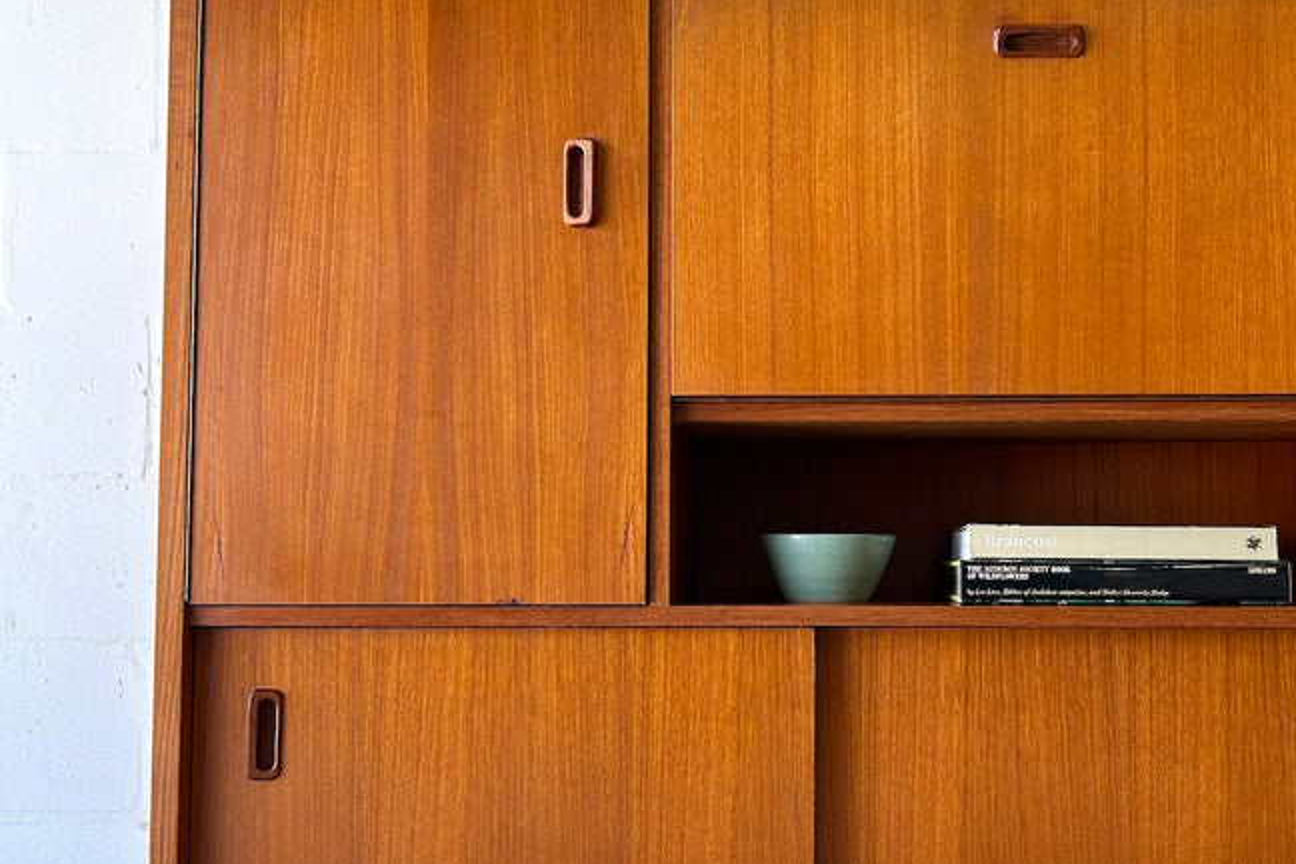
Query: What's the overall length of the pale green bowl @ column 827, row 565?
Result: ~0.11 m
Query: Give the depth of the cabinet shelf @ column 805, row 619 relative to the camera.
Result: ~1.63 m
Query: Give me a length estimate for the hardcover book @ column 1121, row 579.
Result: ~0.30 m
